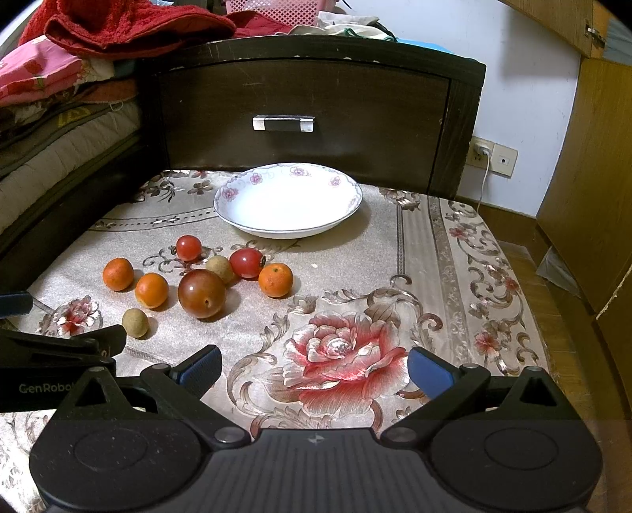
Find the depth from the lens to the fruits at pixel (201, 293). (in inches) Approximately 8.8 inches
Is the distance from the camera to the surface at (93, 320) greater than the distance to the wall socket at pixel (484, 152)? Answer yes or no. No
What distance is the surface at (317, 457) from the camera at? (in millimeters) Approximately 50 millimeters
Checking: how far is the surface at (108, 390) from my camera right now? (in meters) Approximately 0.061 meters
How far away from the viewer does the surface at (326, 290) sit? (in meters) Approximately 0.270 meters
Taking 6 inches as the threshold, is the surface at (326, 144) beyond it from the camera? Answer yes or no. Yes
